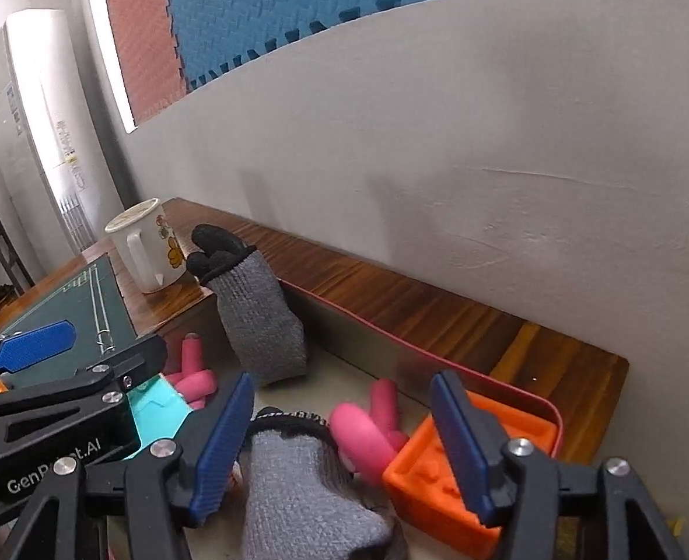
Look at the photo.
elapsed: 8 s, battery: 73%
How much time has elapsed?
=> 8 s
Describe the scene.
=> A gripper with dark, blue-padded fingers reaches over an open box on a wooden table against a pale wall. The box holds grey and black gloves, pink rounded pieces, and orange and turquoise items. A white mug with a printed design stands behind it, near a green mat.
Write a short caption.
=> Gripper over a box of gloves and colourful items
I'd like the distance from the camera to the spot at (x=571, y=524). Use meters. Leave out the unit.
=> 0.117
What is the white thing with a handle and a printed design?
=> A mug
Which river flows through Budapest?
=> The Danube
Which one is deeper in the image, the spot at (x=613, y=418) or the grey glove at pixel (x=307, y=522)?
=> spot at (x=613, y=418)
